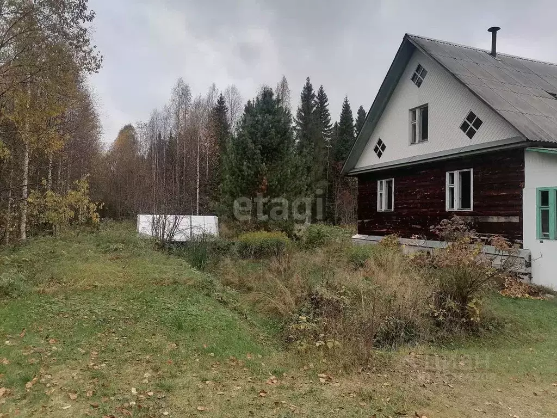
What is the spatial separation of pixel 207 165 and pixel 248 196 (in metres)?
11.9

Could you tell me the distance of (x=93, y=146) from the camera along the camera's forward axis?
23.0 metres

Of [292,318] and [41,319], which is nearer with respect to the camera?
[41,319]

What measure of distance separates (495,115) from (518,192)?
228cm

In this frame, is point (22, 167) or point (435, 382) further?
point (22, 167)

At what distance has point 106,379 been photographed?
374 centimetres

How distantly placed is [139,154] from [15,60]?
3028cm

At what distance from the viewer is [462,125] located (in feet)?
36.2

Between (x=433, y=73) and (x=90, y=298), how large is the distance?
12307 mm

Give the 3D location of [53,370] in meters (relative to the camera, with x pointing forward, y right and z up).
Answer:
(3.82, -2.42, -1.74)

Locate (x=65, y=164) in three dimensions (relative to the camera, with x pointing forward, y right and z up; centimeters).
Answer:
(1627, -978, 203)

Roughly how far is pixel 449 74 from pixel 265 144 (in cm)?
823

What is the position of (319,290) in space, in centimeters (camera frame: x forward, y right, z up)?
(671, 77, -155)

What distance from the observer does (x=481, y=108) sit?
10.4 metres

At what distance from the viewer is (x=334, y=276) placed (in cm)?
780

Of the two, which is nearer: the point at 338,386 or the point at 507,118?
the point at 338,386

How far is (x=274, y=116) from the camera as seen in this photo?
17016mm

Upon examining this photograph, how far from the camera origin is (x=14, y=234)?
12617 mm

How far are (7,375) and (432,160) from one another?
39.2ft

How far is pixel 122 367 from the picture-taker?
159 inches

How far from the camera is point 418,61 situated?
511 inches

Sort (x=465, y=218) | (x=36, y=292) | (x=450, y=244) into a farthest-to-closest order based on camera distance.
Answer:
(x=465, y=218) → (x=450, y=244) → (x=36, y=292)

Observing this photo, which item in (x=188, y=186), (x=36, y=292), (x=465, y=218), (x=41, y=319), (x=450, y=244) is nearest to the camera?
(x=41, y=319)
